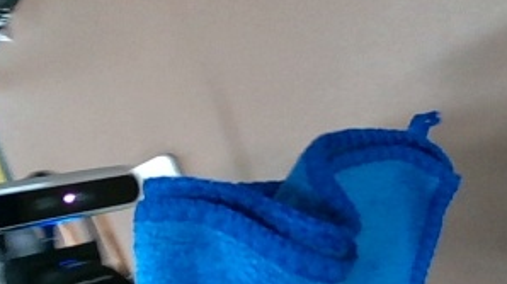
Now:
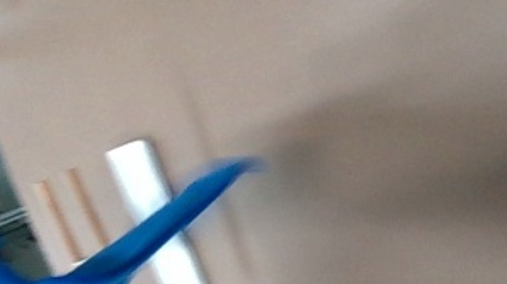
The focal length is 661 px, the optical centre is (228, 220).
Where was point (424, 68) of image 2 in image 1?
[505, 36]
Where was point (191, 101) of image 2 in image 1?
[223, 105]
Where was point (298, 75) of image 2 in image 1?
[349, 62]
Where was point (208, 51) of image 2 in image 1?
[243, 47]
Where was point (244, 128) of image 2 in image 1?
[283, 130]
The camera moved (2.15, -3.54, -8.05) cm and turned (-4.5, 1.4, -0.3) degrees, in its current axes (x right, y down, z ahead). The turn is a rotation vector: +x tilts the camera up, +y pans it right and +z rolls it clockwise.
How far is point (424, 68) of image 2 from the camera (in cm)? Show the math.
Same point in image 1: (505, 36)
Lens distortion: small
With the camera's turn undone = (505, 36) rotated by (4.5, -1.4, 0.3) degrees = (494, -18)
Disparity in y = -18 - 68 = -86 px
Pixels from centre = -18 - 220 = -238 px
Depth = (focal length · move down - pixels from centre · move ahead) / disparity = (661 · (-3.54) - (-238) · (-8.05)) / (-86) = (-2339.94 - 1915.9) / (-86) = -4255.84 / (-86) = 49.5 cm
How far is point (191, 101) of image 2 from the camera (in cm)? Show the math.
Same point in image 1: (223, 105)
Lens distortion: small
With the camera's turn undone = (223, 105) rotated by (4.5, -1.4, 0.3) degrees = (207, 51)
Disparity in y = 51 - 101 = -50 px
Pixels from centre = 51 - 220 = -169 px
Depth = (focal length · move down - pixels from centre · move ahead) / disparity = (661 · (-3.54) - (-169) · (-8.05)) / (-50) = (-2339.94 - 1360.45) / (-50) = -3700.39 / (-50) = 74.0 cm
